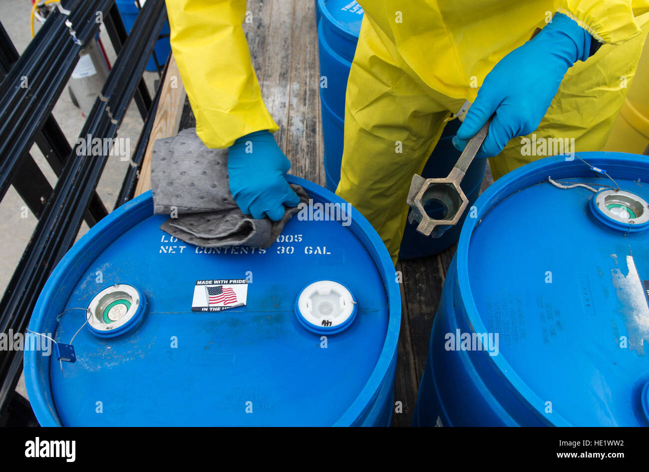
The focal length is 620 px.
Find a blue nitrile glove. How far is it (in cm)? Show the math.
Position in the image: (524, 86)
Edges: (462, 149), (577, 25)
Apparent size = √((577 - 462)² + (149 - 25)²) = 169 px
True size ≈ 27.0 cm
Distance = focal length × true size / apparent size = 620 × 27.0 / 169 = 99.1 cm
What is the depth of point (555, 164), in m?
0.96
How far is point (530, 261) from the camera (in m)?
0.88
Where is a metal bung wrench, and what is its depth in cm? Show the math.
Position in the image: (443, 191)
Edges: (419, 231), (490, 118)
Apparent size = √((490 - 419)² + (231 - 118)²) = 133 px
True size ≈ 20.9 cm
Distance = focal length × true size / apparent size = 620 × 20.9 / 133 = 97.4 cm
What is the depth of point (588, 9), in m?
0.95
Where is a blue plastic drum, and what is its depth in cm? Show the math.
Position in the image: (219, 324)
Edges: (32, 329), (398, 314)
Apparent size = √((398 - 32)² + (329 - 314)²) = 366 px
True size ≈ 52.2 cm
Distance = focal length × true size / apparent size = 620 × 52.2 / 366 = 88.4 cm
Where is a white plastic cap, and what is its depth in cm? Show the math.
Position in the image: (326, 306)
Edges: (296, 305), (356, 307)
Apparent size = √((356 - 296)² + (307 - 305)²) = 60 px
True size ≈ 8.5 cm
Distance = focal length × true size / apparent size = 620 × 8.5 / 60 = 87.8 cm
